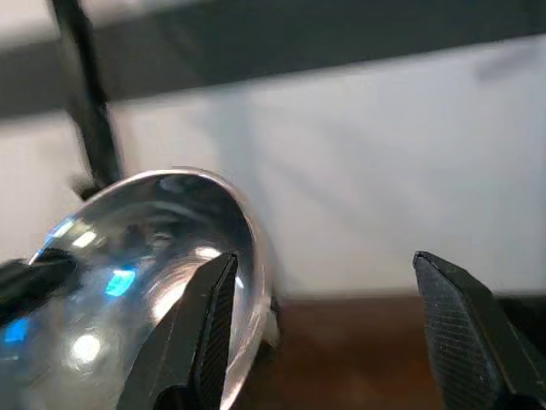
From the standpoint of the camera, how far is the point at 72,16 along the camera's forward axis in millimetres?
704

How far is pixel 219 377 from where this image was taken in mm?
80

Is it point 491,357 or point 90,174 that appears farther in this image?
point 90,174

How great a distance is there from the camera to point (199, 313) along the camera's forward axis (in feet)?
0.268

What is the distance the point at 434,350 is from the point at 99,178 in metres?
0.730

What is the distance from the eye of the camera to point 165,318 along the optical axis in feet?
0.270

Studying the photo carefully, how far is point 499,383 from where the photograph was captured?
0.065 meters

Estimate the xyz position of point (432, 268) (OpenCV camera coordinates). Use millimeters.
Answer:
(40, 16, 98)

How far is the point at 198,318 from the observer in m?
0.080

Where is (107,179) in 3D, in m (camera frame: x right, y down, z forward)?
(-0.300, -0.047, 0.729)

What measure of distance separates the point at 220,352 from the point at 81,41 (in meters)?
0.780

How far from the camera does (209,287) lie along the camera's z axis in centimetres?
9.0

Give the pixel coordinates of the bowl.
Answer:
(134,306)

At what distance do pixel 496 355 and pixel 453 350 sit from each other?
0.014 meters

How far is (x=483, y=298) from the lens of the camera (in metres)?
0.082

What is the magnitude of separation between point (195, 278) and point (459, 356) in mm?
60
